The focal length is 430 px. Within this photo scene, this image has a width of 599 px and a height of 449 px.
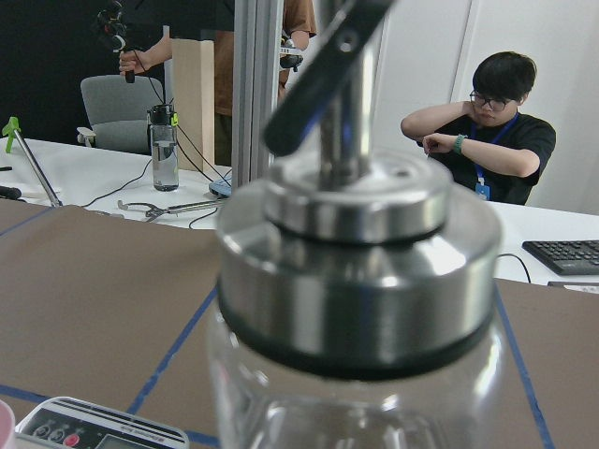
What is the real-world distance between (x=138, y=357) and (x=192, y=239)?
292mm

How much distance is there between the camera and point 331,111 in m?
0.206

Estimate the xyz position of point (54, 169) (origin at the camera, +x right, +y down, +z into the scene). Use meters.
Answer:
(-0.755, -0.164, 1.328)

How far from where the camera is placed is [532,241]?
1.043 m

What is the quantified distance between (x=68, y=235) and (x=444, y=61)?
217.7 cm

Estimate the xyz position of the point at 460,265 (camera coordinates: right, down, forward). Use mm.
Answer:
(97, 25, 262)

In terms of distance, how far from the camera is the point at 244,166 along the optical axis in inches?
26.89

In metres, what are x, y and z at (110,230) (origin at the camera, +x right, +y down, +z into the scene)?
(-0.332, 0.013, 0.757)

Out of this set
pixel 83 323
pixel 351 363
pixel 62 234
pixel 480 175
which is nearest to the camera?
pixel 351 363

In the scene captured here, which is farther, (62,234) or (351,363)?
(62,234)

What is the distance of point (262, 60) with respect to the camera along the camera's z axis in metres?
0.612

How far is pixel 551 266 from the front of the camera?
95.7 centimetres

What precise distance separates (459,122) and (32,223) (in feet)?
4.842

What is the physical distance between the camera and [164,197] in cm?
118.1

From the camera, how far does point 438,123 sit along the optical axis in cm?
171.0

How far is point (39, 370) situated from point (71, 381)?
0.040 meters

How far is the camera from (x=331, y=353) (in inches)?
8.61

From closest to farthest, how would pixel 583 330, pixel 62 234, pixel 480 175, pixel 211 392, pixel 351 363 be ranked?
pixel 351 363 < pixel 211 392 < pixel 583 330 < pixel 62 234 < pixel 480 175

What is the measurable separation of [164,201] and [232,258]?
38.86 inches

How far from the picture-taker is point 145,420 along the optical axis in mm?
382

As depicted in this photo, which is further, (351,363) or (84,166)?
(84,166)

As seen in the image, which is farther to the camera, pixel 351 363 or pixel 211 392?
pixel 211 392

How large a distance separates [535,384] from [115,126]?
2.387 m
